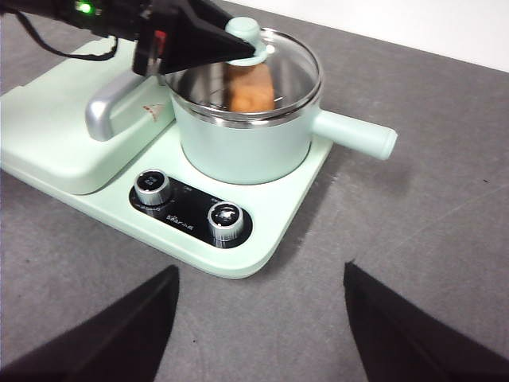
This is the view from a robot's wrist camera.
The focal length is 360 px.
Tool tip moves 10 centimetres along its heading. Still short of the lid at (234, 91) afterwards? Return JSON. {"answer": true}
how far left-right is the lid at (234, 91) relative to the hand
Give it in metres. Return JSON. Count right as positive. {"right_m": -0.027}
